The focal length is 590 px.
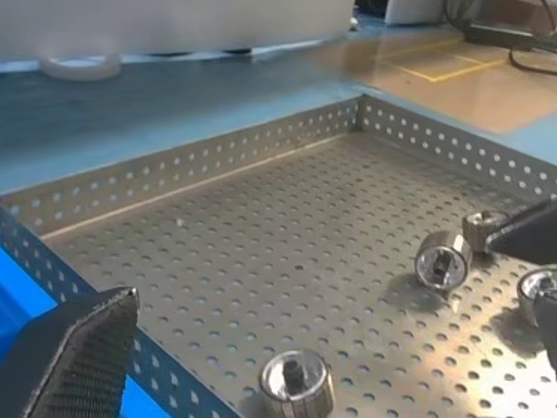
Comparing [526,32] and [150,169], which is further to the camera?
[526,32]

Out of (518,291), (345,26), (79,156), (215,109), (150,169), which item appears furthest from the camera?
(345,26)

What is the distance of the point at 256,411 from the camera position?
0.289 meters

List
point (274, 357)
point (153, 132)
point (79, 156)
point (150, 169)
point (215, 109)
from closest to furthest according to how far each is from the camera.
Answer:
point (274, 357), point (150, 169), point (79, 156), point (153, 132), point (215, 109)

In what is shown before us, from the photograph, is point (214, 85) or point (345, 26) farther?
point (345, 26)

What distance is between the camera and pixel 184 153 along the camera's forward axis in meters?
0.479

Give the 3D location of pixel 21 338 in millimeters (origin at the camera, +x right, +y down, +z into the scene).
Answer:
(-35, 17, 78)

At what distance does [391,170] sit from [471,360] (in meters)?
0.263

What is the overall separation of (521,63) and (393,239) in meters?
0.668

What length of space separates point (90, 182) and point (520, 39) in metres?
0.885

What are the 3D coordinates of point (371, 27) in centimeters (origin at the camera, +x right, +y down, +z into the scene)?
(17.0, -33.2, 109.3)

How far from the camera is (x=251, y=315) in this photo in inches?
13.86

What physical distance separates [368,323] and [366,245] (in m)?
0.095

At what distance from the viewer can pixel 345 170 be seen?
554 mm

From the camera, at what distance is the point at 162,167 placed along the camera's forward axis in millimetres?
465

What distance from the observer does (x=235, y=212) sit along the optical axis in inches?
18.11

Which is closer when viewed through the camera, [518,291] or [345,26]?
[518,291]

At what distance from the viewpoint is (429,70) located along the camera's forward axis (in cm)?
88.7

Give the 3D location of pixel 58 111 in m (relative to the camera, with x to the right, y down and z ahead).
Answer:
(-0.224, -0.101, 0.604)

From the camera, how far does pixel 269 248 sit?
0.419 meters

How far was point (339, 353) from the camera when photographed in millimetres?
330

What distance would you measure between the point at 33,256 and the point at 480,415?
0.882 feet

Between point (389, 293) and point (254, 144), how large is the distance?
0.213 metres
